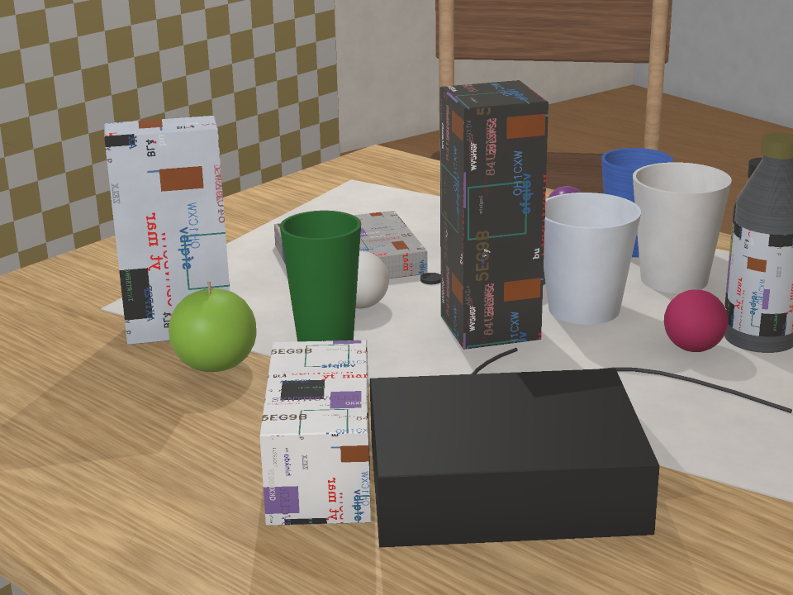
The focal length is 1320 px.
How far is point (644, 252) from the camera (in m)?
1.222
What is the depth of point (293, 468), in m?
0.868
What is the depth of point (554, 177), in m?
2.353
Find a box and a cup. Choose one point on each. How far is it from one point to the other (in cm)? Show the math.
Box: pixel (165, 217), depth ≈ 110.1 cm
Cup: pixel (679, 223), depth ≈ 118.3 cm
Difference in the image plane ≈ 44.6 cm
Depth difference = 118.3 - 110.1 = 8.2 cm
Straight-line distance = √(difference in the image plane² + depth difference²) = √(44.6² + 8.2²) = 45.3 cm
